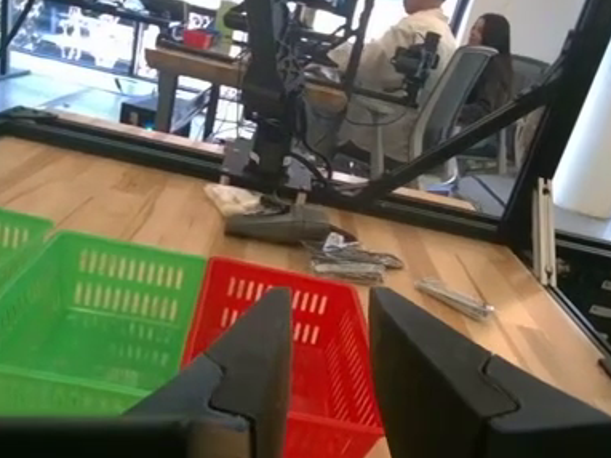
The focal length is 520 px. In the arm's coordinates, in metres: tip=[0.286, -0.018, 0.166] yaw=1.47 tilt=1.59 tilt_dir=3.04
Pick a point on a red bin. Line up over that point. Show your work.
Red bin: pixel (335, 423)
Where the gripper would land: below the image
Gap right in the image: about 0.040 m
Gap up in the image: about 0.113 m
Image right, in the arm's axes = (cos(yaw), sin(yaw)) = (cos(1.47), sin(1.47)) = (0.101, 0.995)
Image up, in the arm's axes = (-sin(yaw), cos(yaw)) = (-0.995, 0.101)
Move = gap right * image right + gap up * image up = 0.040 * (0.101, 0.995) + 0.113 * (-0.995, 0.101) = (-0.108, 0.051) m
New position = tip + move = (0.286, -0.018) + (-0.108, 0.051) = (0.178, 0.033) m
Distance to move = sqrt((-0.108)^2 + 0.051^2) = 0.119 m
Lined up already (within 0.02 m)? 0.119 >= 0.02, so no
